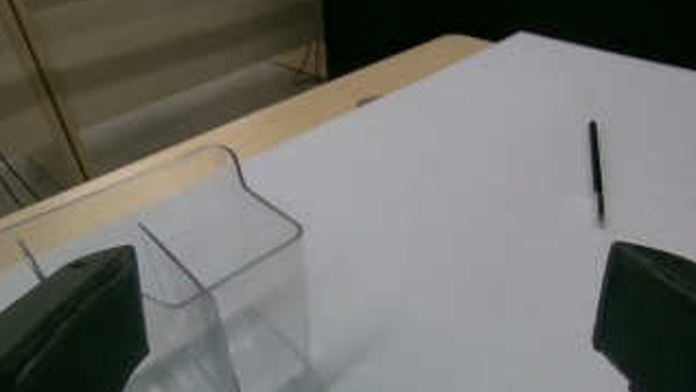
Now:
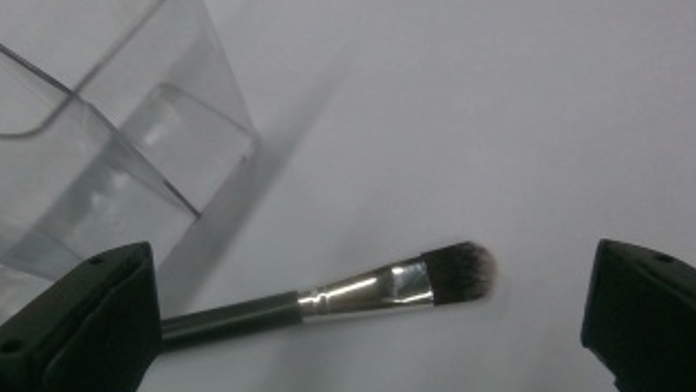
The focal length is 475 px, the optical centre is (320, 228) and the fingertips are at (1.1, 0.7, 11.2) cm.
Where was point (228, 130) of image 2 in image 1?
[288, 353]
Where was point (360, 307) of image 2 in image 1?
out of view
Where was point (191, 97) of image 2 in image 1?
[266, 322]
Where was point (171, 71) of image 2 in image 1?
[259, 299]
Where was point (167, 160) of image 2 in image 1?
[238, 361]
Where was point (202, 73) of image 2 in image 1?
[281, 305]
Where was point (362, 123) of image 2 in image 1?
[400, 371]
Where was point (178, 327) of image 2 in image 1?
out of view
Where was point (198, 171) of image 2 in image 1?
[254, 380]
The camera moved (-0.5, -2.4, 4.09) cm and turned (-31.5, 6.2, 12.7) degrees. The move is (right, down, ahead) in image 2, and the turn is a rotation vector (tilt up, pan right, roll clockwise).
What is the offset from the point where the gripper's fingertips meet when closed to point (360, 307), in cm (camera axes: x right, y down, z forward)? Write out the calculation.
In image 1: out of view, so can't triangulate
Estimated depth ~ 16.8 cm
Right of the camera = (x - centre x) * depth / focal length = (360 - 320) * 16.8 / 475 = 1.4 cm
Down from the camera = (y - centre y) * depth / focal length = (307 - 228) * 16.8 / 475 = 2.8 cm
Offset = (right, down, depth) - fingertips = (1.4, 2.8, 16.8) - (1.1, 0.7, 11.2) = (0.3, 2.1, 5.6) cm
Between the fingers? no
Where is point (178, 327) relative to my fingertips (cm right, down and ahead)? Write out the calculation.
In image 1: out of view, so can't triangulate
Estimated depth ~ 16.3 cm
Right of the camera = (x - centre x) * depth / focal length = (178 - 320) * 16.3 / 475 = -4.9 cm
Down from the camera = (y - centre y) * depth / focal length = (327 - 228) * 16.3 / 475 = 3.4 cm
Offset = (right, down, depth) - fingertips = (-4.9, 3.4, 16.3) - (1.1, 0.7, 11.2) = (-6.0, 2.7, 5.1) cm
Between the fingers? no
